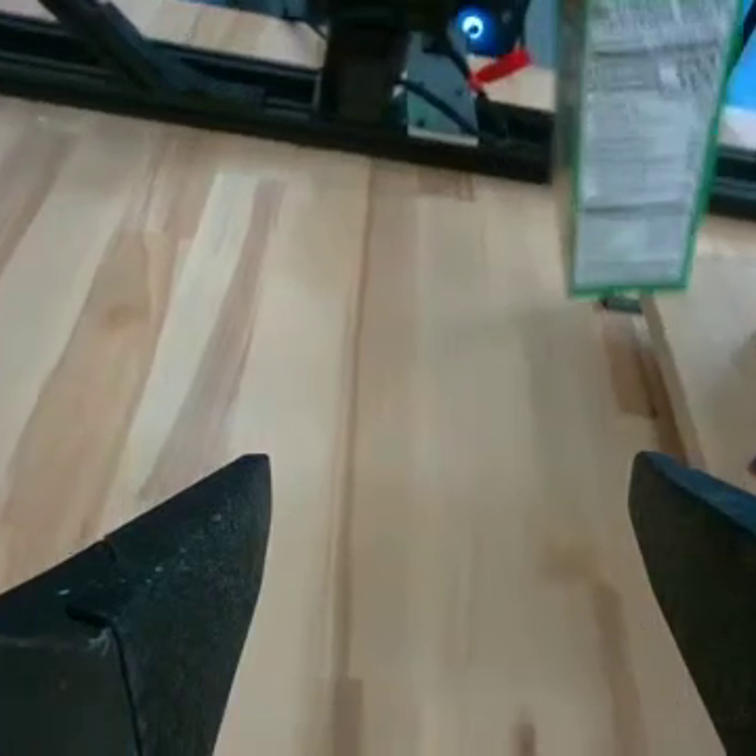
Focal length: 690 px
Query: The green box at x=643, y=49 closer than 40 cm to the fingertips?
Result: Yep
